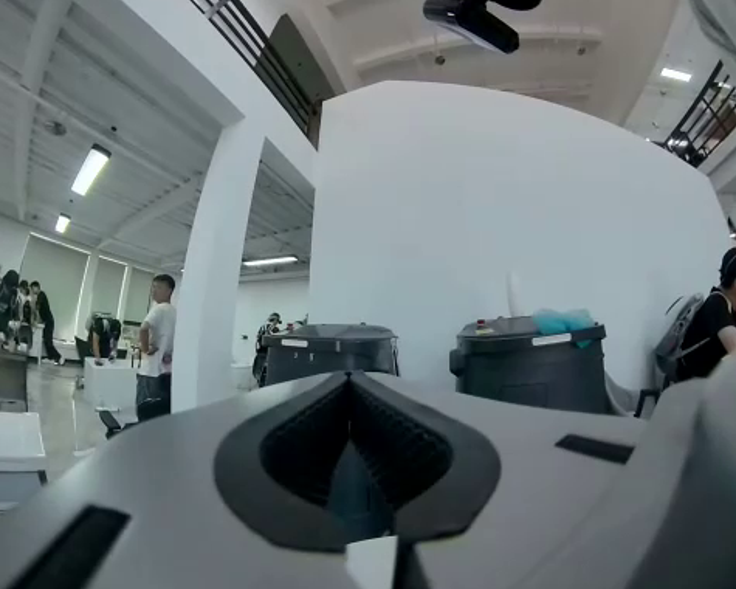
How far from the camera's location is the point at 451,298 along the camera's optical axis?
1.610 metres

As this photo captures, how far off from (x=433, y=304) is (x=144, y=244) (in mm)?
5462

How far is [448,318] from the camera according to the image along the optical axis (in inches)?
62.98

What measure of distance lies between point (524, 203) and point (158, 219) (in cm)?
463.9

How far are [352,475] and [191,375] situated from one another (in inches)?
32.33

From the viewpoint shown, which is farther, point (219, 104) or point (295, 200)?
point (295, 200)

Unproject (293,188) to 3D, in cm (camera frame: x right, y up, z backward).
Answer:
(-69.8, 99.5, -198.7)

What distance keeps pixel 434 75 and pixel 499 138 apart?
405.4cm

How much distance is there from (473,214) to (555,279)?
29.63 inches

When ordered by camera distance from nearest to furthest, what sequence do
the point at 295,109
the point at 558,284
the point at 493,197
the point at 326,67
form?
the point at 558,284
the point at 493,197
the point at 295,109
the point at 326,67

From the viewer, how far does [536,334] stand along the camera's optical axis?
674mm

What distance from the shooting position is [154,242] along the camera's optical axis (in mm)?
3538

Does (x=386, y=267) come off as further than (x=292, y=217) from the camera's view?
No

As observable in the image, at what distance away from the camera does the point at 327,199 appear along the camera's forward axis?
2.000 m

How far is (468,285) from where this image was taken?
1.588 m

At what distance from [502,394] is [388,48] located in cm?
577.3

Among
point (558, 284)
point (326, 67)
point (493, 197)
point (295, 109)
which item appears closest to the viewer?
point (558, 284)

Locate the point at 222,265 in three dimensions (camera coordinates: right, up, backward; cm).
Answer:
(-74.0, 13.0, -105.7)

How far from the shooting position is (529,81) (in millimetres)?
3607

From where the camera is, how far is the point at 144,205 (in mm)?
2321

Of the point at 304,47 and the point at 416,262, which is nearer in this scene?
the point at 416,262

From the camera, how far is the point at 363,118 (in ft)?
6.647

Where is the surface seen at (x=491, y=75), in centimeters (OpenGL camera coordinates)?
(295.8, 476.0, -361.6)
